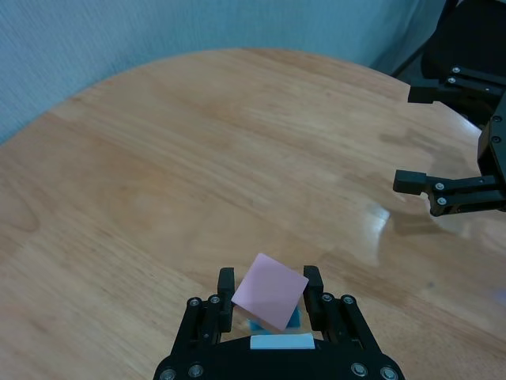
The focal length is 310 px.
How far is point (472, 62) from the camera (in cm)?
80.9
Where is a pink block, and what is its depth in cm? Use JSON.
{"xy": [269, 292], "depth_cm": 15.7}
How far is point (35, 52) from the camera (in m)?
0.313
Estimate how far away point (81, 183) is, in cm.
30.6
